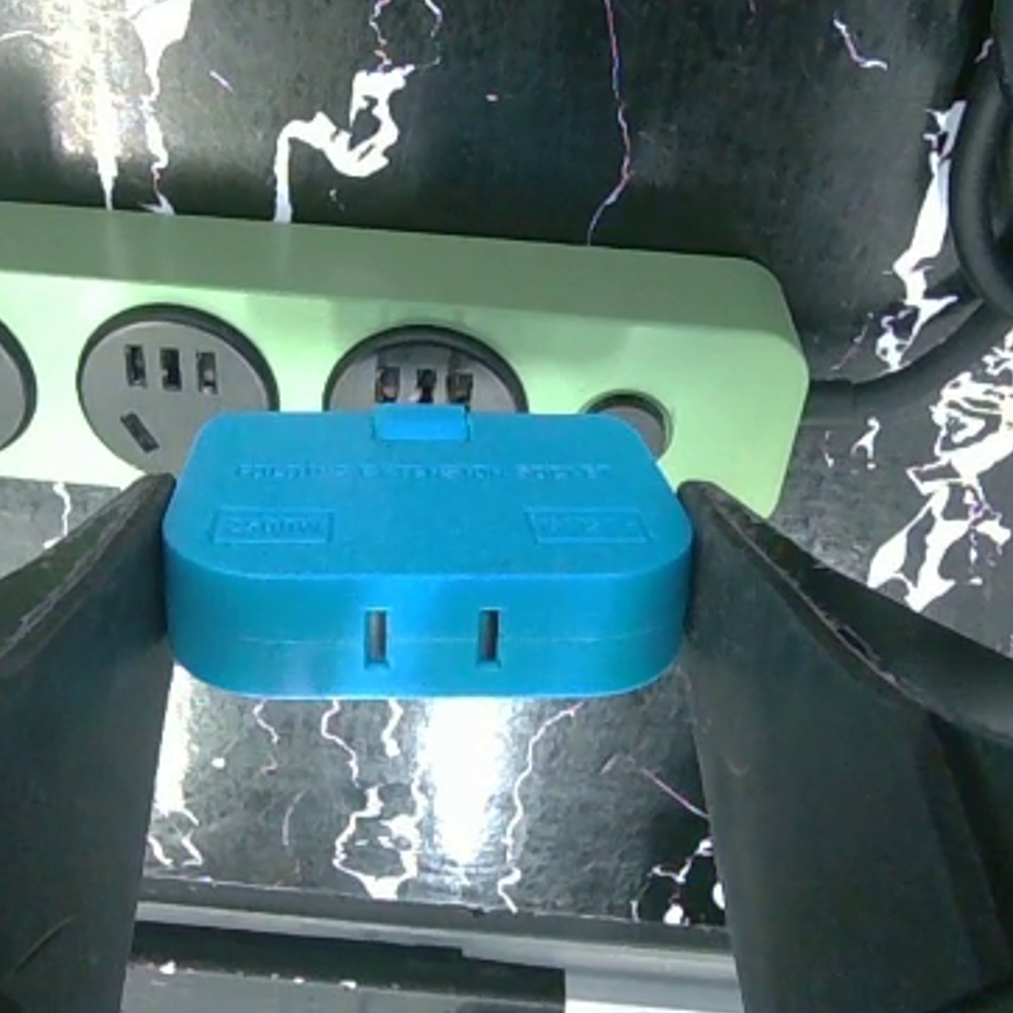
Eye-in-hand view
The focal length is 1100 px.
### Which vertical direction in the frame gets the light green power strip over to the plug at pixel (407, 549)?
down

### Which horizontal direction does the light green power strip take toward the plug in this image, right or left?
left

### What is the depth of the plug relative to the light green power strip, as seen from the camera: farther or closer?
closer

